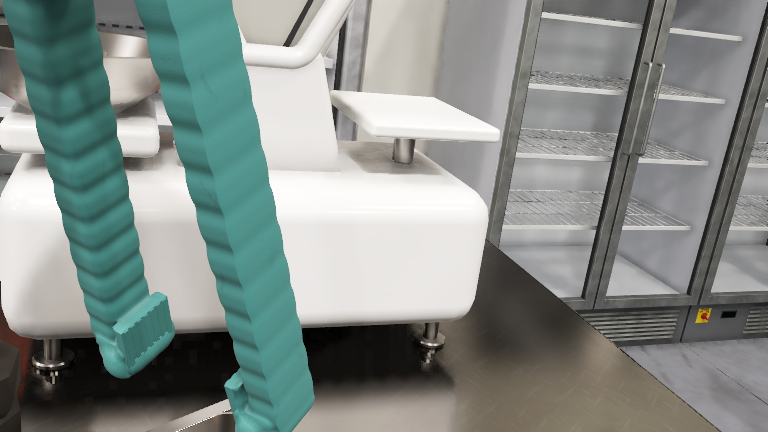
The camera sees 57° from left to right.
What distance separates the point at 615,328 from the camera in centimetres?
315.0

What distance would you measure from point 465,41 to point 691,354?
1.73 meters

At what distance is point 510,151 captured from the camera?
2.63 meters

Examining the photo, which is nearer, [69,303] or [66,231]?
[66,231]

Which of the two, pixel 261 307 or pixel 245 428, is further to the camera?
pixel 245 428

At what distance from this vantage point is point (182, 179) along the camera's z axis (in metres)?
0.64

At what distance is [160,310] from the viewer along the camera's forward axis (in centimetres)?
43.7

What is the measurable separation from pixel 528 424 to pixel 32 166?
0.51 m

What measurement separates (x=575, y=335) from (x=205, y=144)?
26.05 inches

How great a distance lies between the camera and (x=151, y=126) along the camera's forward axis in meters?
0.64

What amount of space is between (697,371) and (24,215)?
3.05 m

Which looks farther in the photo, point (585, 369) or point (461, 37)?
point (461, 37)

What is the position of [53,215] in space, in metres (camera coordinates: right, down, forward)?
(-0.272, 0.000, 0.588)

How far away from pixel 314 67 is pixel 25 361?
0.38m

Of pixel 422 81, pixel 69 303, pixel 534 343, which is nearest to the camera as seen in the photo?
pixel 69 303

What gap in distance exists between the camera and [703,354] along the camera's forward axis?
3229mm

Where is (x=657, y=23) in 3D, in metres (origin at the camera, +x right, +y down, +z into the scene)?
(1.015, -0.715, 2.646)

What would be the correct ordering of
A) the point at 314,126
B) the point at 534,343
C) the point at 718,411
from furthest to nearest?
the point at 718,411, the point at 534,343, the point at 314,126

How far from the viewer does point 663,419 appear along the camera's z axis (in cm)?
69.8

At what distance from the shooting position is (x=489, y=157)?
2.74 m

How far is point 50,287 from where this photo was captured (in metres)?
0.60

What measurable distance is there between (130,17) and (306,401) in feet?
7.90

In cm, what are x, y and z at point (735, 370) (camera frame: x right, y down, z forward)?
(153.8, 67.6, 311.8)
